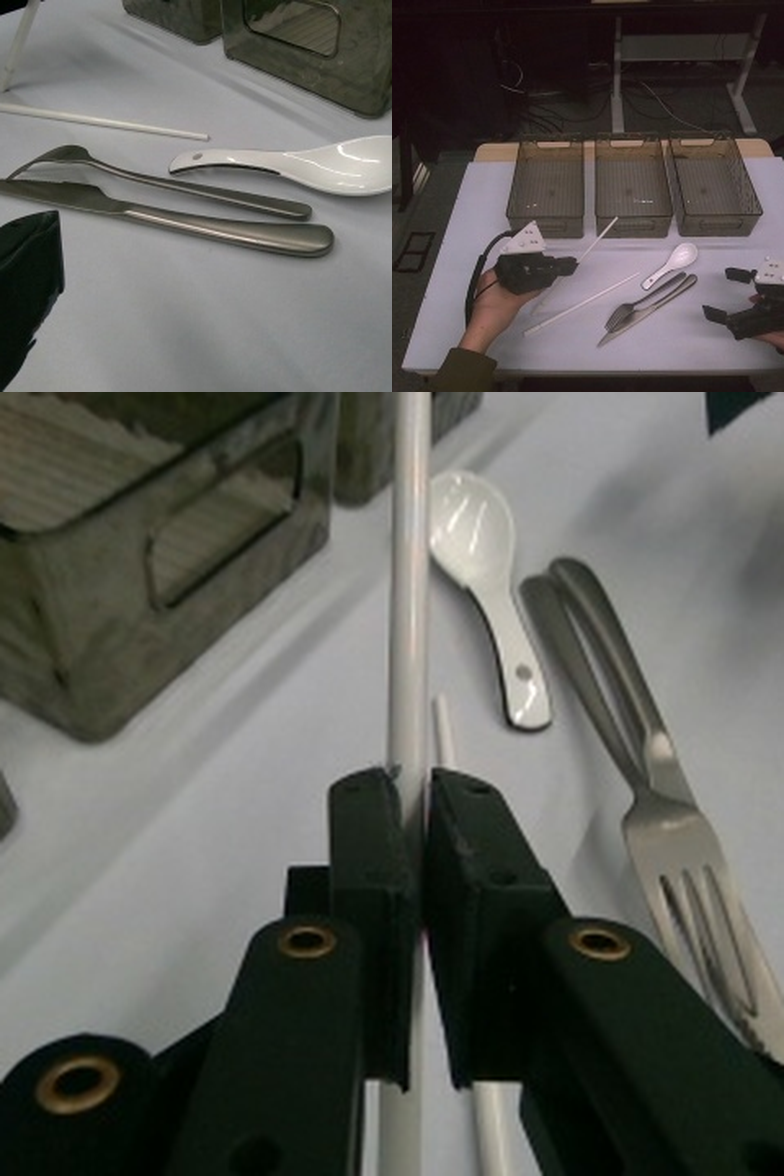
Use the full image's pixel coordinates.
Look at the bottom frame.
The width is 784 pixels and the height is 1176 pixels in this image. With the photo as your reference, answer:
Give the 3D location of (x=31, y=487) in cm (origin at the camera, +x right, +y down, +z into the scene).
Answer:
(-16.2, -13.3, 30.7)

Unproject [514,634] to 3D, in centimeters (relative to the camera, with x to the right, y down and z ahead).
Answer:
(4.5, -5.5, 26.6)

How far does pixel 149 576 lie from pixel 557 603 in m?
0.166

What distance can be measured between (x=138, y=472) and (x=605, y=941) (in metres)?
0.333

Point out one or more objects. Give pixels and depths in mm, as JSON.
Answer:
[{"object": "white chopstick", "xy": [406, 589], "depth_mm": 122}, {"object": "white ceramic spoon", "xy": [478, 547], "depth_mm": 306}, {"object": "metal fork", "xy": [674, 834], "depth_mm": 200}]

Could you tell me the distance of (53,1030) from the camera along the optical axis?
0.169 m

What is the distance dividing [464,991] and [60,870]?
15.7 cm

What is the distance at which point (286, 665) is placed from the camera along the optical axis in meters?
0.259

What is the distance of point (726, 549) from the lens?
0.345 metres

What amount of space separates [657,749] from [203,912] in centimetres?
15.9

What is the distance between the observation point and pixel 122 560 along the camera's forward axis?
0.625 ft

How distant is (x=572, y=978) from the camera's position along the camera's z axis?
65mm

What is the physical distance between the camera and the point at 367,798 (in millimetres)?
97

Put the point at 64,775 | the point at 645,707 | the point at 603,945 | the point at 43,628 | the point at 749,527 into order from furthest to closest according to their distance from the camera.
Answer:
1. the point at 749,527
2. the point at 645,707
3. the point at 64,775
4. the point at 43,628
5. the point at 603,945

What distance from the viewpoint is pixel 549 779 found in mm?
242

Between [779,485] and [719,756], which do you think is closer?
[719,756]

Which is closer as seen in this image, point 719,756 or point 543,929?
point 543,929

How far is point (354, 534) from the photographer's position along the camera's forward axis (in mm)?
315
